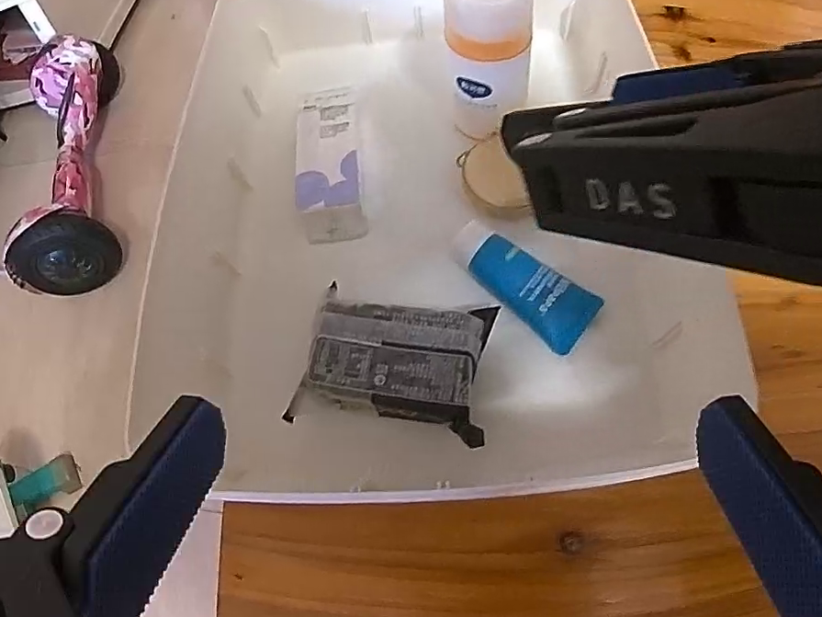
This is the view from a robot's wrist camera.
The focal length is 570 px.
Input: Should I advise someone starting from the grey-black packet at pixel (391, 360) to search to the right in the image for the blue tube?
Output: yes
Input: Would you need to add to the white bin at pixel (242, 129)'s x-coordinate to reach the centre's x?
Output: yes
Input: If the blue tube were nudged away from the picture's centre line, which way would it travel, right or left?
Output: right
